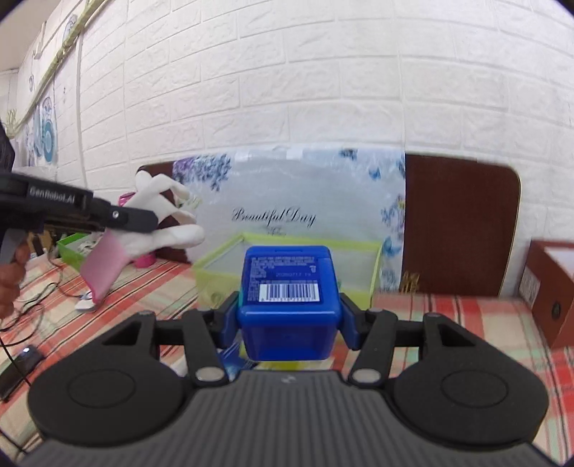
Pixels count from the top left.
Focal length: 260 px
**How far back from the lens is the point at (85, 73)?**
0.619 meters

**Which is nearest the camera out of the point at (436, 304) and the point at (157, 286)?**
The point at (436, 304)

**Please compare the point at (381, 441) and the point at (83, 306) and say which is nearer to the camera.**
The point at (381, 441)

**How far from the point at (83, 306) is the point at (405, 263)?**
0.627 meters

**At what distance from the camera does the point at (405, 263) appear?**
0.426 meters

**What's the depth of the point at (210, 255) in this frame?**
0.442 meters

